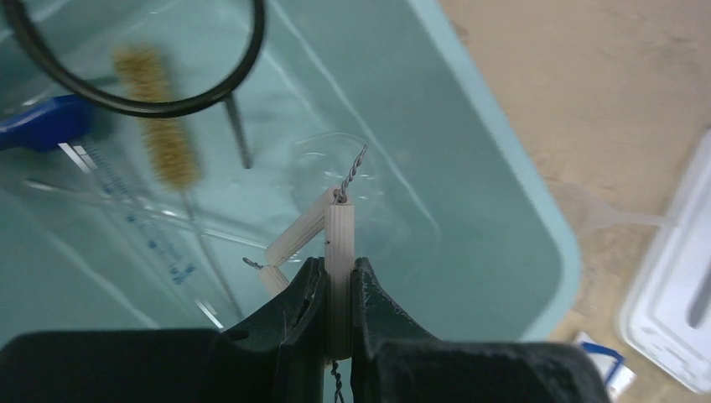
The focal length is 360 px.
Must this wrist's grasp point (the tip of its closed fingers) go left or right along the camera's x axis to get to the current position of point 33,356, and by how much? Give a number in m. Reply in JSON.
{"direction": "left", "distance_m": 0.021}

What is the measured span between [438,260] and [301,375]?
7.76 inches

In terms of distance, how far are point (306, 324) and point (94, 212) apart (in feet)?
0.681

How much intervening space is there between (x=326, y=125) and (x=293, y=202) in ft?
0.208

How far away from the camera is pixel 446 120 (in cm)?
17.7

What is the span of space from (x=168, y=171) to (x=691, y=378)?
0.629m

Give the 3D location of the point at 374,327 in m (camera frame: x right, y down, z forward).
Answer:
(0.003, 0.026, 0.078)

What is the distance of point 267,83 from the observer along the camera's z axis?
10.11 inches

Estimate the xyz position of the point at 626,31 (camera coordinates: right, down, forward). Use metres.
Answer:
(0.285, -0.186, 0.382)

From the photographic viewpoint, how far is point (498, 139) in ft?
0.522

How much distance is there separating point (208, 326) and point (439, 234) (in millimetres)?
181

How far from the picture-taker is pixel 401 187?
26.8 centimetres

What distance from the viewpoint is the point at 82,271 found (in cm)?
19.2

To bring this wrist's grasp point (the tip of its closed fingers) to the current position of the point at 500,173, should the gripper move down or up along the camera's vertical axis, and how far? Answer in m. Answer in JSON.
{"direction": "up", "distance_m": 0.040}

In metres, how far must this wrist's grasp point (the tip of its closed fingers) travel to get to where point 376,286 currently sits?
0.042

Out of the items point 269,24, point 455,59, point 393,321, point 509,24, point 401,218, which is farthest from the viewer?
point 509,24

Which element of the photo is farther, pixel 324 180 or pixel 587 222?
pixel 587 222

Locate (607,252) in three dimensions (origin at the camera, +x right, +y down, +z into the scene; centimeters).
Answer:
(27.5, 5.3, 39.9)

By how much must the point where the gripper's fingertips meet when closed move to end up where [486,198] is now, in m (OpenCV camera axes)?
(0.077, -0.028, 0.049)

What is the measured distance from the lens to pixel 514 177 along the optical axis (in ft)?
0.544

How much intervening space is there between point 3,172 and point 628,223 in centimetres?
54.1

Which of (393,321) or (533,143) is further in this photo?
(533,143)

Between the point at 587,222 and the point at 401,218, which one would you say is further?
the point at 587,222

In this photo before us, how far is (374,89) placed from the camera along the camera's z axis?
0.207m

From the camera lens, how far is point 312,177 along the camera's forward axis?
27.4 centimetres

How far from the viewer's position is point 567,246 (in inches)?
6.99

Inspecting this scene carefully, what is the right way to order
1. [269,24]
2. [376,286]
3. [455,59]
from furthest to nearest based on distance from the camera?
[269,24] > [455,59] > [376,286]
